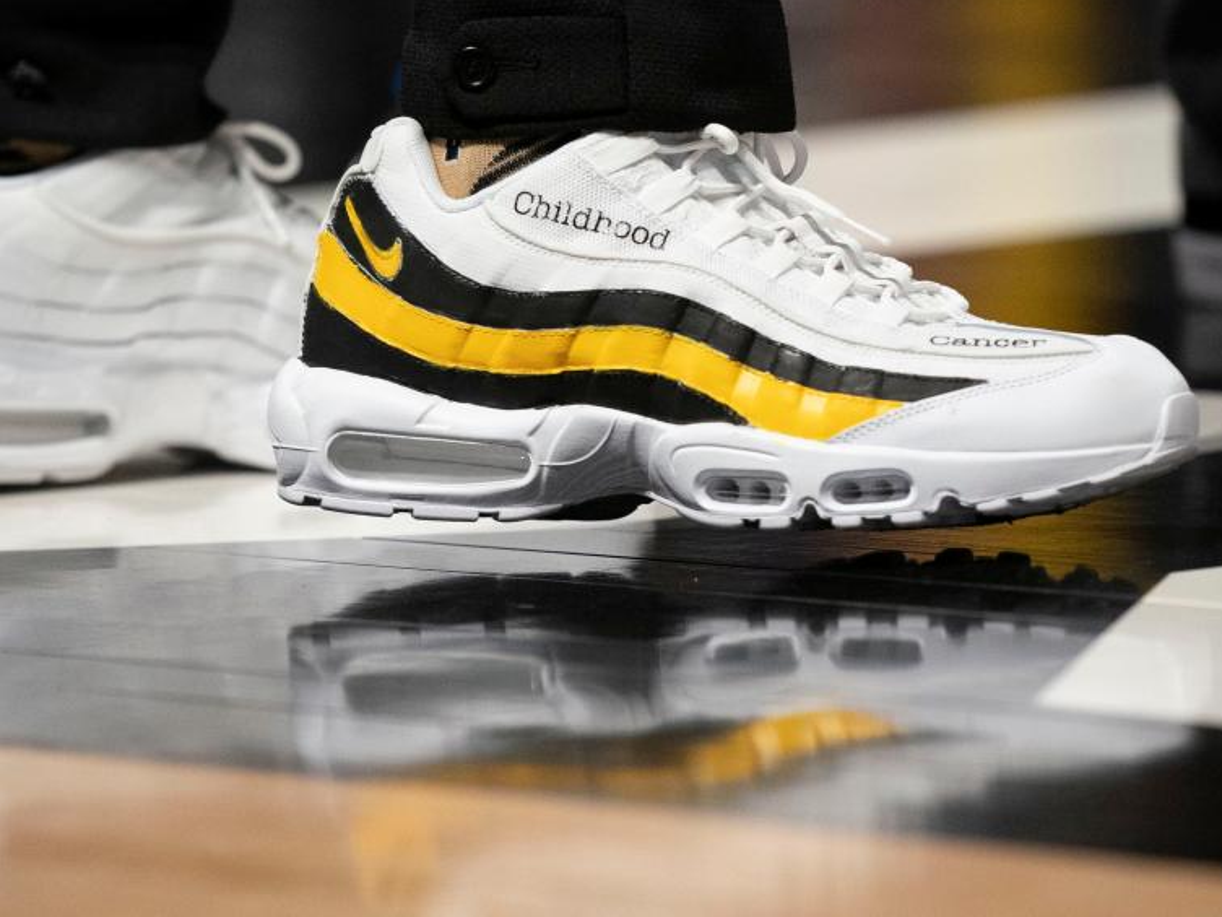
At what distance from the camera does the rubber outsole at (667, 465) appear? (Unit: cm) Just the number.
113.7

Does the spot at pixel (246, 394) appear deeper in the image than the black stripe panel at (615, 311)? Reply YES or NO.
YES.

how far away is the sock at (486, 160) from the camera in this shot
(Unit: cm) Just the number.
116.8

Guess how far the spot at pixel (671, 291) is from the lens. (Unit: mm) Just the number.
1147

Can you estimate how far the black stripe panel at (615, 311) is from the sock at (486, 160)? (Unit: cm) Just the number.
6.8

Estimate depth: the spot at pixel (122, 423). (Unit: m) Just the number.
1.368

